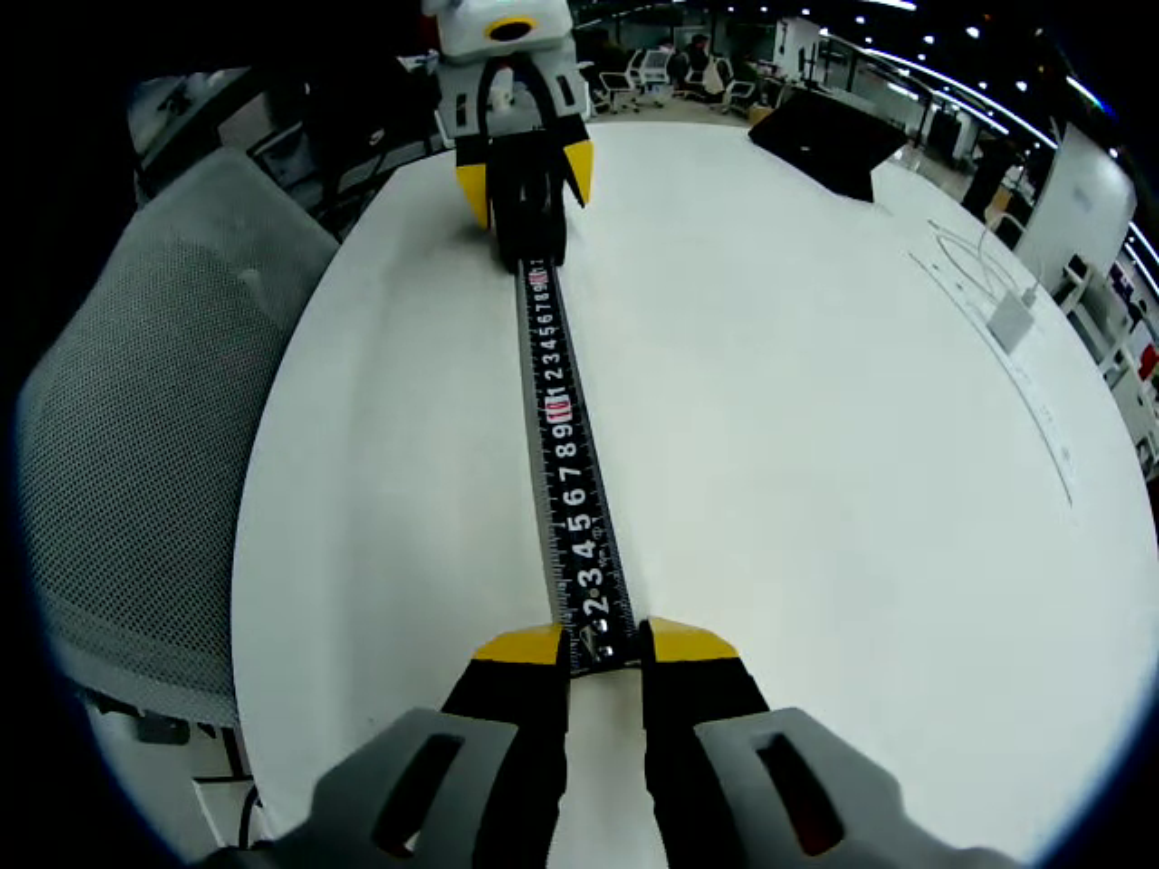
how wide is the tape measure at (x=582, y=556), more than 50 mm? No
